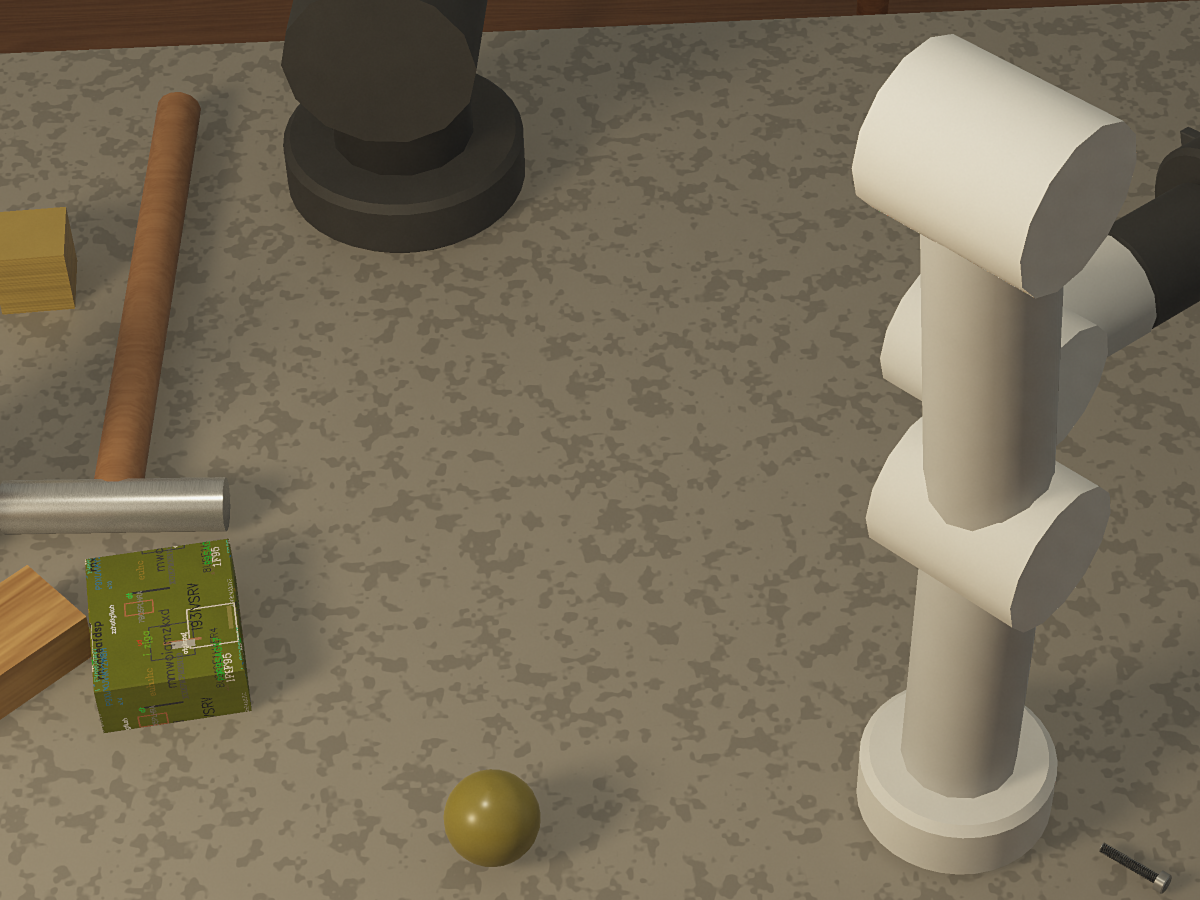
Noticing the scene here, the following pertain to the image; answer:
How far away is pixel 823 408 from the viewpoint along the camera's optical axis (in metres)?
1.42

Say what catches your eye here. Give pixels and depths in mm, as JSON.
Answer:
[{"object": "hammer", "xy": [135, 378], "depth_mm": 1410}, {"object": "ball", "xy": [492, 818], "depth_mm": 1199}]

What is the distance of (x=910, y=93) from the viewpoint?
3.081 feet

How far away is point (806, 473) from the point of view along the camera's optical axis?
1390 mm

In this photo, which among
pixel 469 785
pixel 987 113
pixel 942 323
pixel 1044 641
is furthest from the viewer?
pixel 1044 641

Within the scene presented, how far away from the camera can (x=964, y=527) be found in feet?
3.54

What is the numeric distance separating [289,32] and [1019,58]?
453 millimetres

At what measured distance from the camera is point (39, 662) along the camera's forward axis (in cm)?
128.9

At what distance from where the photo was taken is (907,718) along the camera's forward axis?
3.937ft

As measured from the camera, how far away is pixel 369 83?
1.44 m

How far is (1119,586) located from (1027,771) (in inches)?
6.08

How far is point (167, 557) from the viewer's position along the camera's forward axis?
4.319 ft

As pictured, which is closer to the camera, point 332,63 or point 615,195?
point 332,63

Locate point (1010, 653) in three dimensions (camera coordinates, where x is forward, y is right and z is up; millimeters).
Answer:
(1139, 169, -84)

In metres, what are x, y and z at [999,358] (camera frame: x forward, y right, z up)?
(0.997, 0.144, 0.033)

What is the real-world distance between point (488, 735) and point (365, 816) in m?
0.07

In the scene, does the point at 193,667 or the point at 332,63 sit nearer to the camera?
the point at 193,667

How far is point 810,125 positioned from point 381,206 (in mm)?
261
